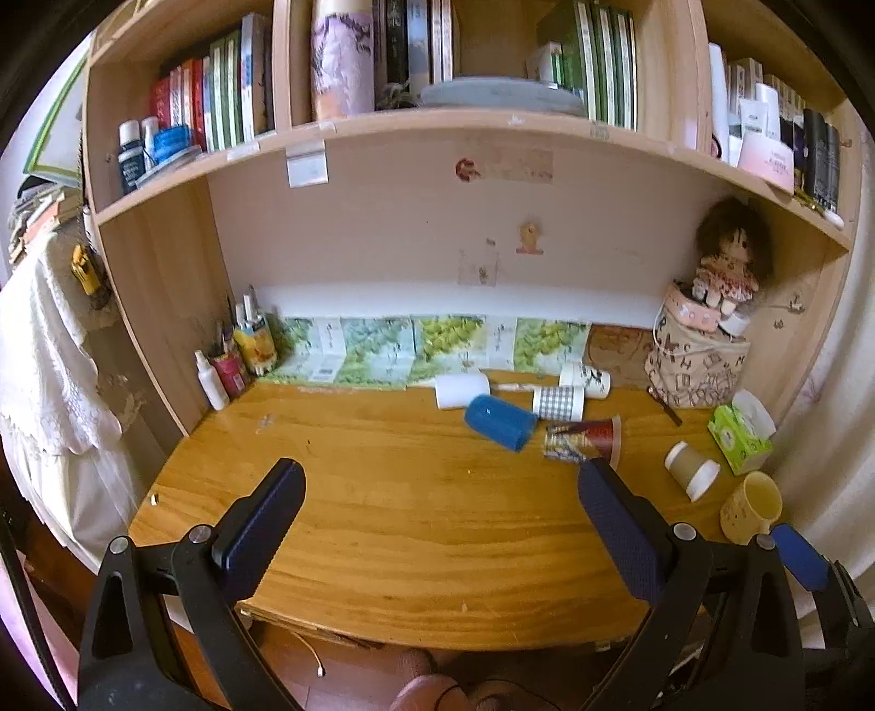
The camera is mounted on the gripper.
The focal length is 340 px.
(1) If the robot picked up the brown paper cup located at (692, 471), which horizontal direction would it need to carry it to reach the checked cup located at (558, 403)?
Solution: left
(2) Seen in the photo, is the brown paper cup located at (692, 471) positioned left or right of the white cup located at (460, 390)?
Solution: right
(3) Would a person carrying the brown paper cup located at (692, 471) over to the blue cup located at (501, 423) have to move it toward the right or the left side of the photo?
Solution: left
